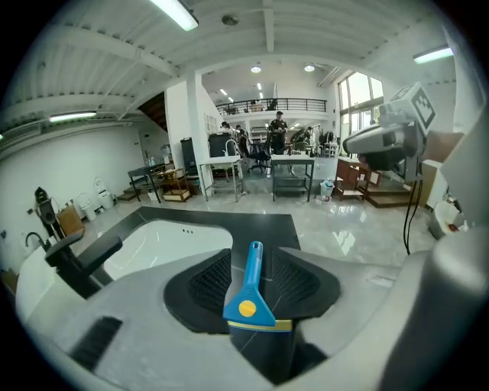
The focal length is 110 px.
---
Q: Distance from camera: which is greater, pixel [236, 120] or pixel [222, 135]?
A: Pixel [236, 120] is deeper.
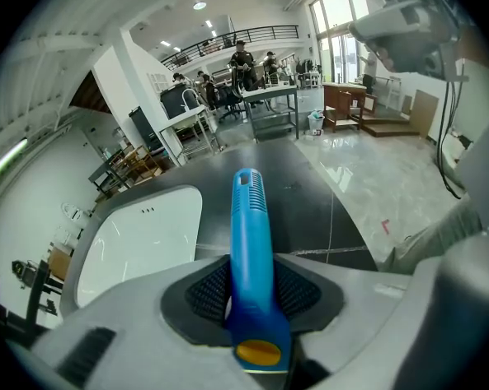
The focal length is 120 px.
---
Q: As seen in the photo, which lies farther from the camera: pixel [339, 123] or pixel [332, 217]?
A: pixel [339, 123]
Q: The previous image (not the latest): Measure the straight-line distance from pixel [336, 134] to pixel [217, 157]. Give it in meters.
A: The distance is about 7.52 m.
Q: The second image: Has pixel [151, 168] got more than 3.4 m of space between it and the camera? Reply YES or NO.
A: NO
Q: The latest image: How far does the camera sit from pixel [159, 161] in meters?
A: 2.18 m, roughly.
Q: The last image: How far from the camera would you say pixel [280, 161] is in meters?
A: Approximately 0.22 m.
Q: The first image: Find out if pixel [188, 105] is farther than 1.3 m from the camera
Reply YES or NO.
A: YES
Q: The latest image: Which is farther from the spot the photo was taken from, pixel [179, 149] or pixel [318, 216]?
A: The farther one is pixel [179, 149].
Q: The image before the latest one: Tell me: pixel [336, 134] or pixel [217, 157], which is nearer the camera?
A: Going with pixel [217, 157].
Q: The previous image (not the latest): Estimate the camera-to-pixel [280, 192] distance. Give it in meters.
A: Maybe 2.51 m.
